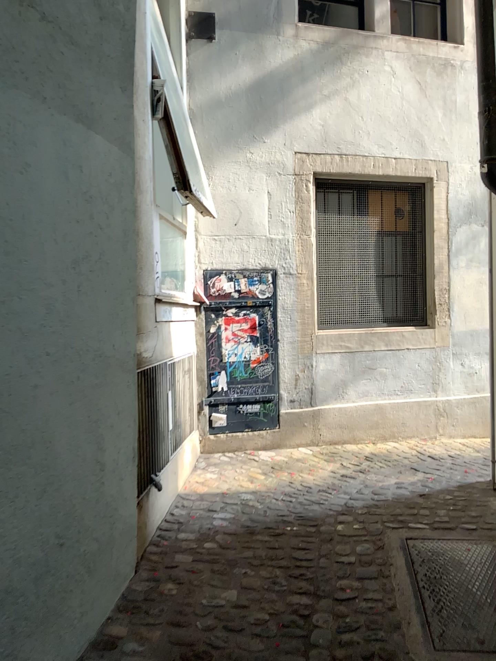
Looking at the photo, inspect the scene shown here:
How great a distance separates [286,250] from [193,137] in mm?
1104

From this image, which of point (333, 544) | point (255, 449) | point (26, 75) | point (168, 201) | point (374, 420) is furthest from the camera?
point (374, 420)

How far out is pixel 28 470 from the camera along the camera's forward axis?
5.54ft

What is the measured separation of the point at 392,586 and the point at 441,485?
131 centimetres

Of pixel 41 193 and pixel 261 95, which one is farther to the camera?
pixel 261 95

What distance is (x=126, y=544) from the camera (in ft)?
7.96

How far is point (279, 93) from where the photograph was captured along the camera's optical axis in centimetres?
430

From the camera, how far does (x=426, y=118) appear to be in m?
4.70

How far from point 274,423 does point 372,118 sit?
2.62 meters

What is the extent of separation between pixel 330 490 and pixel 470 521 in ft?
2.78

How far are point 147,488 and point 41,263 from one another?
1.35m

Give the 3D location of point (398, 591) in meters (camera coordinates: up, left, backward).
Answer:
(-1.10, -0.62, -2.31)

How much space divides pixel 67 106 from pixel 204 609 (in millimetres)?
2003

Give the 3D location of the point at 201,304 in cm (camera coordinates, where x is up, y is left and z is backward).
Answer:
(18, 36, -416)

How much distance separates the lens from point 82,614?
2014 millimetres

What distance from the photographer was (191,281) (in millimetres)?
4039

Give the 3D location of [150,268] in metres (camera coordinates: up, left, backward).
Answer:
(0.32, 0.52, -2.91)

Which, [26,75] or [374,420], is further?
[374,420]

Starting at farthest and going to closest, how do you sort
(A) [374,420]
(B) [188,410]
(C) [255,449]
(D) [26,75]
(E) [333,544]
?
(A) [374,420], (C) [255,449], (B) [188,410], (E) [333,544], (D) [26,75]

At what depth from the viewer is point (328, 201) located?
4527mm

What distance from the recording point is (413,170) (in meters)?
4.65

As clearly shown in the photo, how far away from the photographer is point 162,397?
10.6 ft

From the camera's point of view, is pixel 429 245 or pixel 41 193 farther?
pixel 429 245
